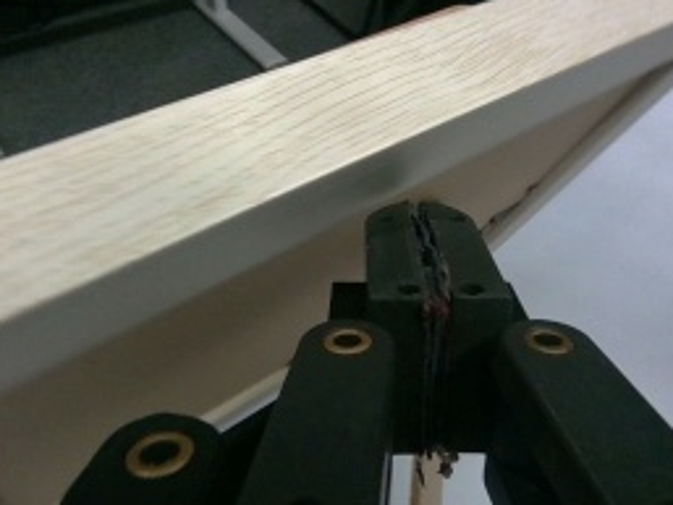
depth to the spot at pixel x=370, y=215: 10.6 centimeters
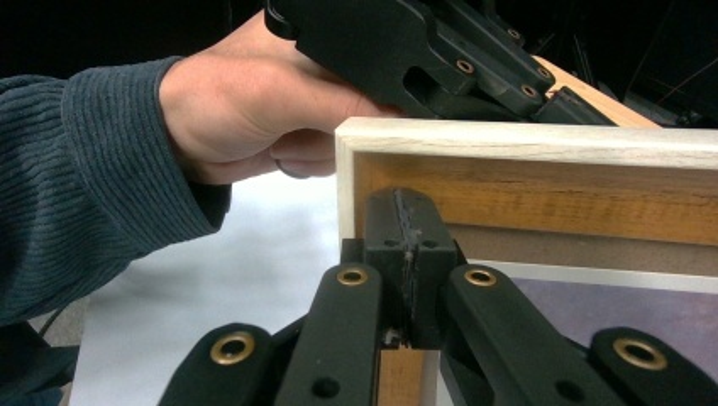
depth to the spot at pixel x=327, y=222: 32.8 centimeters
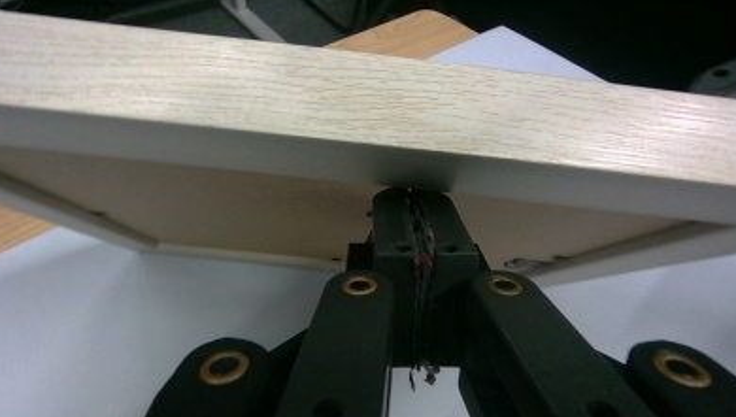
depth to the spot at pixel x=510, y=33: 48.5 centimeters
